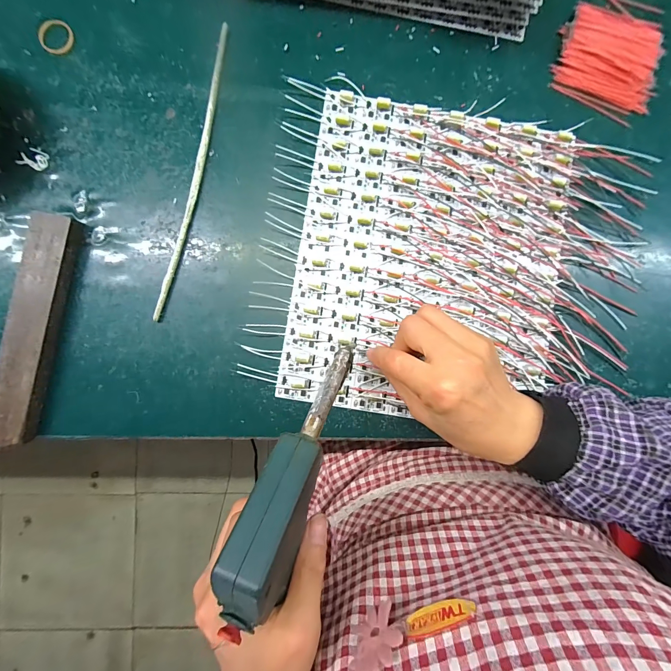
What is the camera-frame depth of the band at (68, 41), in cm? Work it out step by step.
Opposite edges: (37, 37), (75, 37)
True size parallel to the image plane ≈ 3.5 cm
Apparent size = 75 − 37 = 38 px
Focal length ≈ 320 px
Distance from the camera = focal length × true size / apparent size = 320 × 3.5 / 38 = 29.5 cm
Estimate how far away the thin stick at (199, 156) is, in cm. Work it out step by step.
Opposite edges: (228, 31), (160, 320)
True size parallel to the image plane ≈ 27.2 cm
Apparent size = √((228 − 160)² + (320 − 31)²) = 297 px
Distance from the camera = focal length × true size / apparent size = 320 × 27.2 / 297 = 29.3 cm
